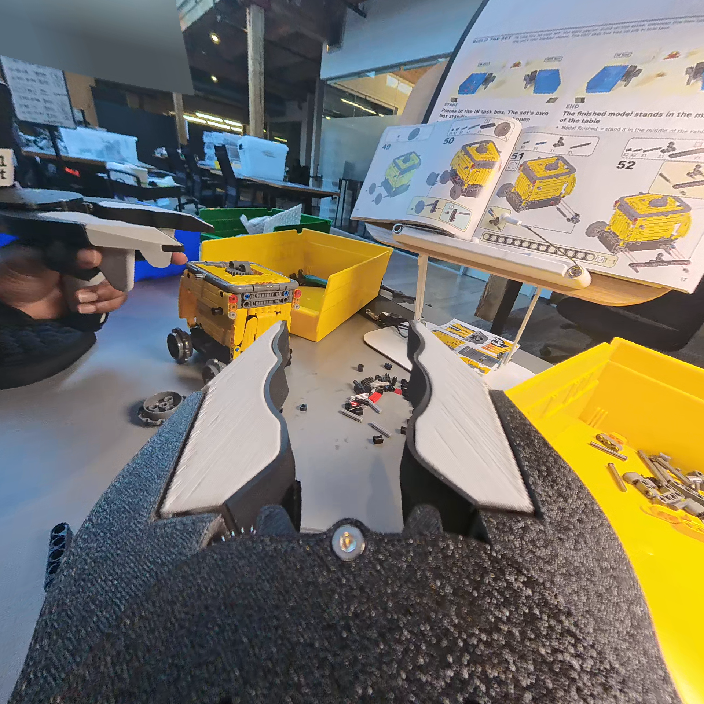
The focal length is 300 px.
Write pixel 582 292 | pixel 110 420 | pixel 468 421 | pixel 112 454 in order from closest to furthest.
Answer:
1. pixel 468 421
2. pixel 112 454
3. pixel 110 420
4. pixel 582 292

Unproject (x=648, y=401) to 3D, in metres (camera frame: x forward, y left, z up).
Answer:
(0.300, -0.301, -0.051)

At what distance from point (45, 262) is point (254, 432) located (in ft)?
0.948

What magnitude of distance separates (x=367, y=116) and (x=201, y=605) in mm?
6368

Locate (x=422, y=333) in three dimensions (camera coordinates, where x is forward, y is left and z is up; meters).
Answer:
(0.121, -0.029, 0.008)

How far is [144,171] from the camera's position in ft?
5.929

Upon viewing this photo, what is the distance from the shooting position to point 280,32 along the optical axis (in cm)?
474.2

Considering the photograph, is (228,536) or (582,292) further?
(582,292)

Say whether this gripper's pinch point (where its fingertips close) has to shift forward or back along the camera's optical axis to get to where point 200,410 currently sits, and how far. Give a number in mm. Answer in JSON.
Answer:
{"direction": "back", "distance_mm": 69}

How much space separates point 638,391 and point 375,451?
0.281 meters

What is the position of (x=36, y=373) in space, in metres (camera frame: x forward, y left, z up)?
(0.282, 0.301, -0.020)

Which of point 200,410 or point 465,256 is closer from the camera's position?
point 200,410

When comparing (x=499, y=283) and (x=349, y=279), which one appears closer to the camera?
(x=349, y=279)

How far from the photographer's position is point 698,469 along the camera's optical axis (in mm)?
279

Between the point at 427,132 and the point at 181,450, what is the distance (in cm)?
43.3

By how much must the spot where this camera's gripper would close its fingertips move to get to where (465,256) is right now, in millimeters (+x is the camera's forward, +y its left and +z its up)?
(181, -128, 94)

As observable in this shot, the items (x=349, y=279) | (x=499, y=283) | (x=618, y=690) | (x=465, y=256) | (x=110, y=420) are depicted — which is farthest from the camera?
(x=499, y=283)

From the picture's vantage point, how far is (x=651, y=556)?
21.3cm

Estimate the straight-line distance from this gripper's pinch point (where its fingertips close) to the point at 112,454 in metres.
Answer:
0.221

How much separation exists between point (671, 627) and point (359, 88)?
664.3cm

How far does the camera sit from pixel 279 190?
341.1 centimetres

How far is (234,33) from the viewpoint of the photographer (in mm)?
4885

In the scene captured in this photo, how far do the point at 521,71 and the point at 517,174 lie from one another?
0.120 meters

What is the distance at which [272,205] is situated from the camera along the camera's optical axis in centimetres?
388.4

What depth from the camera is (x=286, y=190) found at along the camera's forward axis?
3.330 m

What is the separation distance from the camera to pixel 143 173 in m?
1.807

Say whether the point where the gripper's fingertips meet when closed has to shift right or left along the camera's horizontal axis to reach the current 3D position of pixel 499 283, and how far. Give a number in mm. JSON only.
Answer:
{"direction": "right", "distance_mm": 1228}
